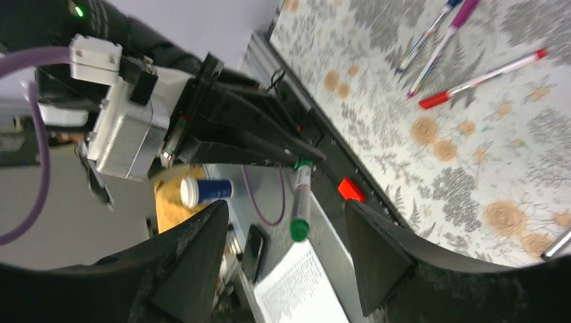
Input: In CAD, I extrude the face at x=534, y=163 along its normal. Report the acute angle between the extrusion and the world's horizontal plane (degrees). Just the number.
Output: 90
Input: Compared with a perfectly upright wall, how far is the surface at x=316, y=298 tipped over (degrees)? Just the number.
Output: 89
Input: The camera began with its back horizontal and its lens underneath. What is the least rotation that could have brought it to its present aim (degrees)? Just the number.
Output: 54
